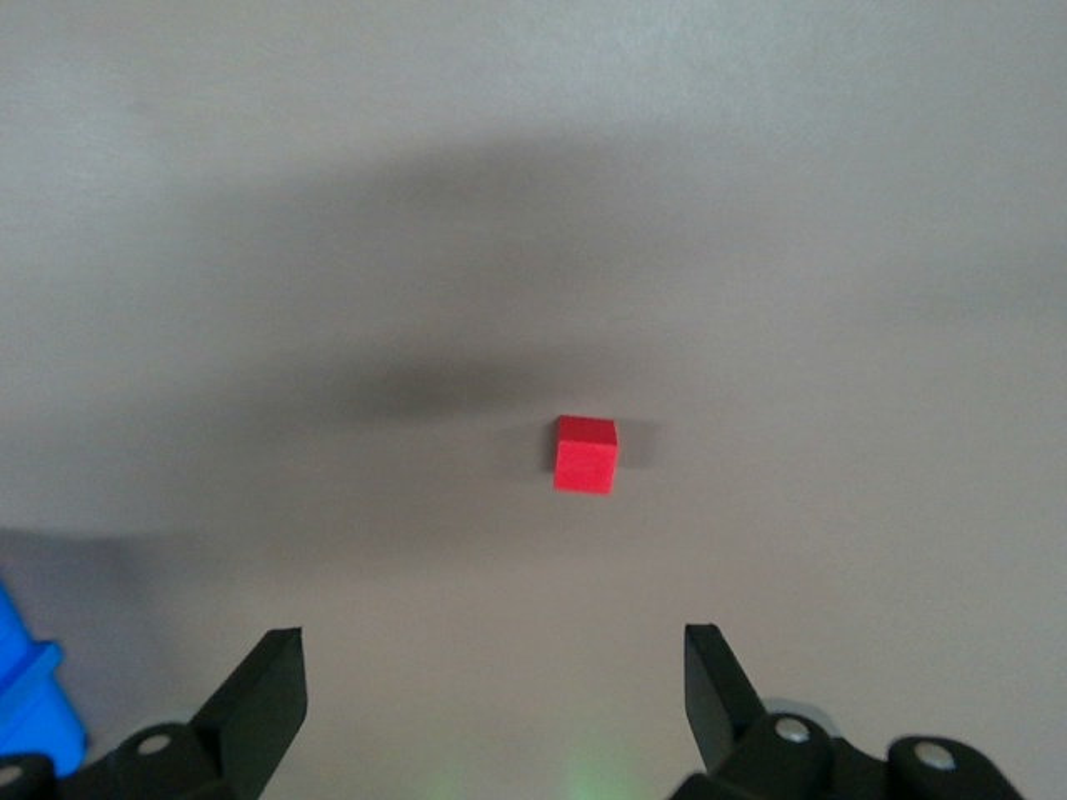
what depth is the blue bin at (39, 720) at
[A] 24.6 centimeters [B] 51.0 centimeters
[B] 51.0 centimeters
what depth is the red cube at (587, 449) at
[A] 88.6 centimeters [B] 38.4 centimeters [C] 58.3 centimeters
[B] 38.4 centimeters
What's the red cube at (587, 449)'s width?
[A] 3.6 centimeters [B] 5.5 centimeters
[A] 3.6 centimeters
